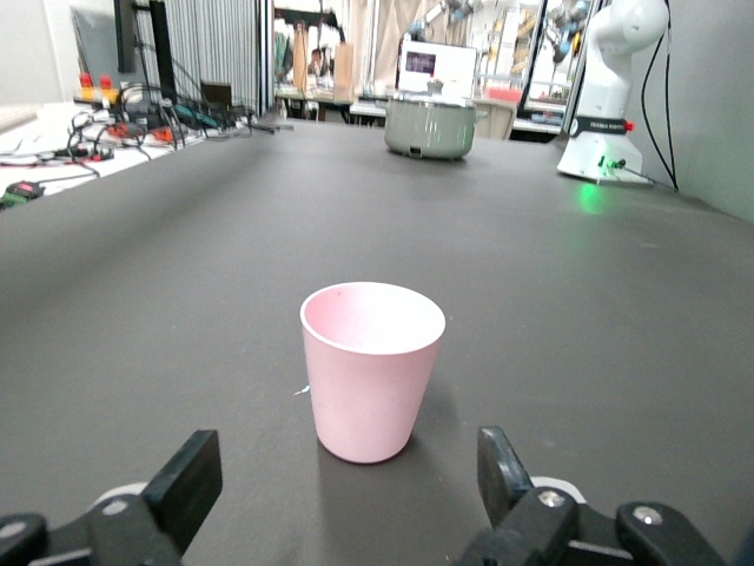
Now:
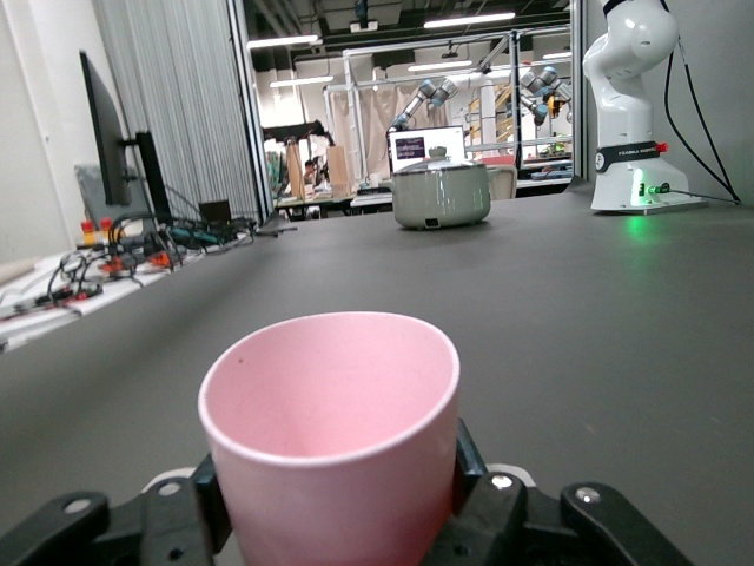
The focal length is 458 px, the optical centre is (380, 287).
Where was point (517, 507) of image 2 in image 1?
on the gripper
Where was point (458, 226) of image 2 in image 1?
[438, 160]
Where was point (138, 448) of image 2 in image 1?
[170, 281]
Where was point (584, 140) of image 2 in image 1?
[575, 99]
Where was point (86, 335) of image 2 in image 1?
[109, 196]
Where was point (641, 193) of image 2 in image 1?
[599, 165]
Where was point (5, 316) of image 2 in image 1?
[29, 163]
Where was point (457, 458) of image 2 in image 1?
on the gripper
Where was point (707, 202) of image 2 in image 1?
[652, 184]
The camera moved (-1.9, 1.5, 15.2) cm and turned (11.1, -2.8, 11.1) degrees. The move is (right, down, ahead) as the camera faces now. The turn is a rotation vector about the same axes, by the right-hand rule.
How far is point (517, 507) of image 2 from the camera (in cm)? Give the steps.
Match in image 1: it moves with the camera, so can't triangulate
Estimated depth ≈ 10.5 cm
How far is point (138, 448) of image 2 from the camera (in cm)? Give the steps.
Match in image 1: (170, 281)
Lens distortion: small
Without the rotation = (170, 281) rotated by (-11.1, 2.8, -11.1) degrees = (203, 408)
Parallax in x = 203 - 138 = 65 px
Pixels from centre = 203 - 380 = -177 px
Depth = (focal length · move right - pixels from centre · move ahead) / parallax = (458 · (-1.9) - (-177) · 15.2) / 65 = (-870.2 - (-2690.4)) / 65 = 1820.2 / 65 = 28.0 cm
